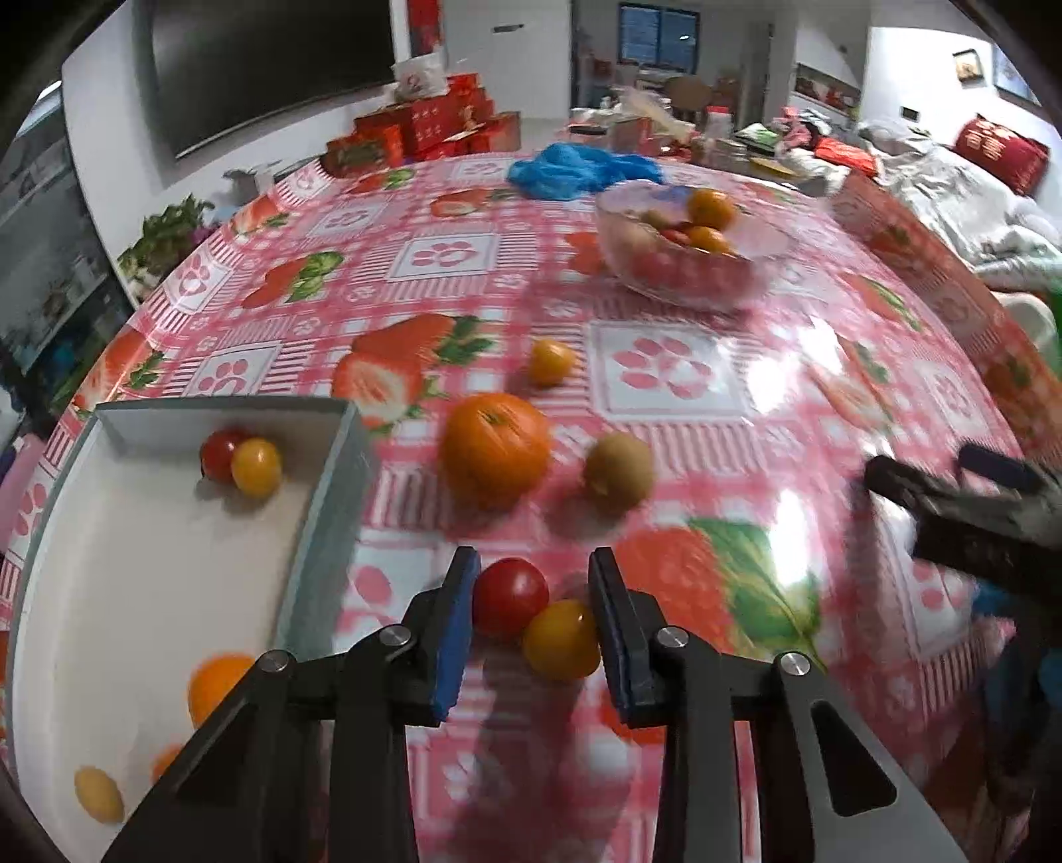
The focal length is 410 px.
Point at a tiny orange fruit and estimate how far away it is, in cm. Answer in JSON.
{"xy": [551, 364], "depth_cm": 17.3}
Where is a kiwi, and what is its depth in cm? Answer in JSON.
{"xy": [617, 471], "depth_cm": 13.2}
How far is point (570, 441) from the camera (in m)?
0.16
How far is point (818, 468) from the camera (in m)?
0.15
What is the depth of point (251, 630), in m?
0.11
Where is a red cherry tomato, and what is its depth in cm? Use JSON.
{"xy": [510, 591], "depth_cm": 10.6}
